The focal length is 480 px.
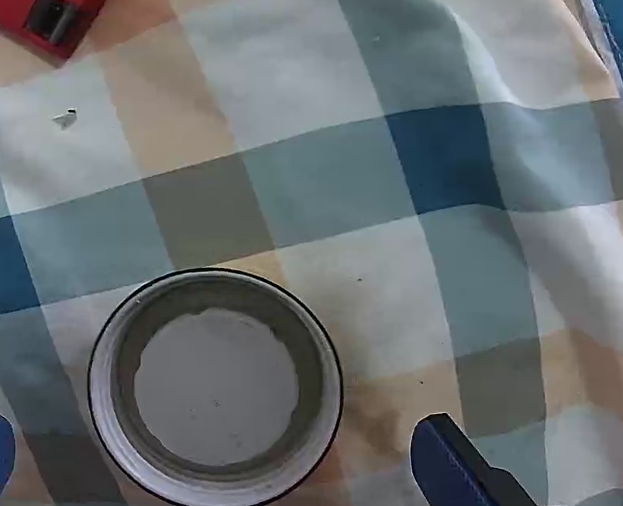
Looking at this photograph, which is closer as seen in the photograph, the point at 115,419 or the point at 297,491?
the point at 115,419

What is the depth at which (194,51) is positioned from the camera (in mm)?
120

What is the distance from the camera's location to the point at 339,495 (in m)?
0.136

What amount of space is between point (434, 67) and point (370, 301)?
0.066m

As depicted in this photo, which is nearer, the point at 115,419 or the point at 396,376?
the point at 115,419

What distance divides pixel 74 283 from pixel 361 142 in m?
0.090

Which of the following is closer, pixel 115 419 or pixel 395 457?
pixel 115 419

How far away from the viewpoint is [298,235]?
0.128 metres

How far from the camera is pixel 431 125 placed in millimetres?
124

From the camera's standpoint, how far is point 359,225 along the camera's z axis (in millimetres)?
129

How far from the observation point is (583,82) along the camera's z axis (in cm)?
11.8

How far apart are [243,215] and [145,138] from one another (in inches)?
1.37

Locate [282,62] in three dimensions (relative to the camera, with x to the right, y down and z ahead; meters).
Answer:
(-0.006, -0.051, 0.122)

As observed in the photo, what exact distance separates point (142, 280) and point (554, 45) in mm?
138

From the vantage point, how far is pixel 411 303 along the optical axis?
0.132 meters

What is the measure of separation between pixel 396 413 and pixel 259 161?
0.082m

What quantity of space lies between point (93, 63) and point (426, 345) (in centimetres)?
12.5

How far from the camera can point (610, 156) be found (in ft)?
0.400

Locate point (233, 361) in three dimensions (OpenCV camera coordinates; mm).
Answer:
(-19, 27, 115)

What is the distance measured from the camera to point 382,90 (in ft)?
0.405

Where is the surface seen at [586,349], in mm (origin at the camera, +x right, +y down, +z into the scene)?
(90, 28, 132)
